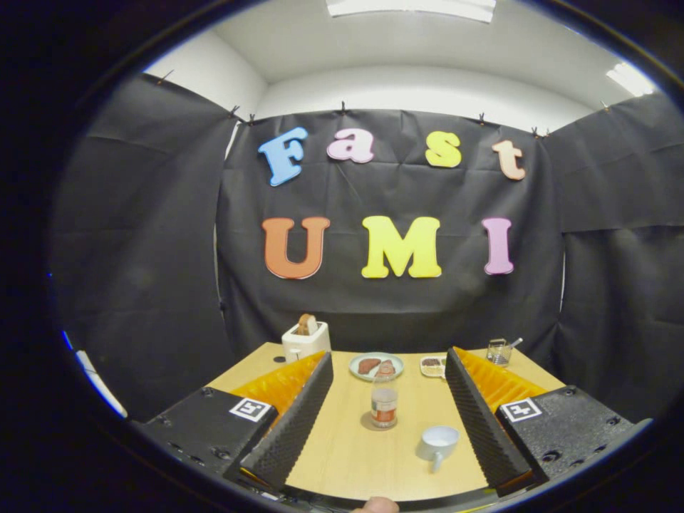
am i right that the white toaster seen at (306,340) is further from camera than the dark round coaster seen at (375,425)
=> yes
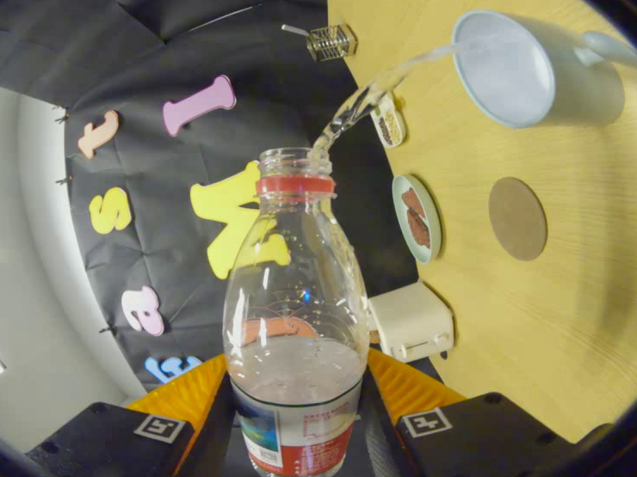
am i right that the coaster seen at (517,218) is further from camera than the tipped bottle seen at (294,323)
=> yes
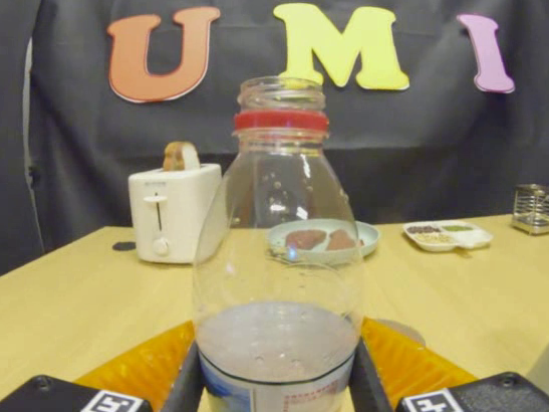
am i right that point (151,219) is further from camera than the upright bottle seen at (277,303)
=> yes
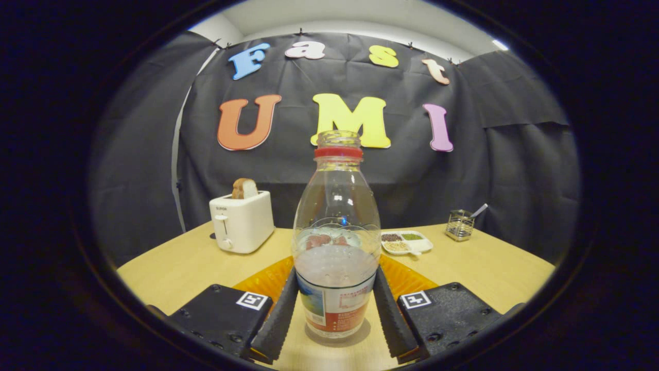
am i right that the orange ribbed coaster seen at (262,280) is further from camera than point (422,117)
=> no
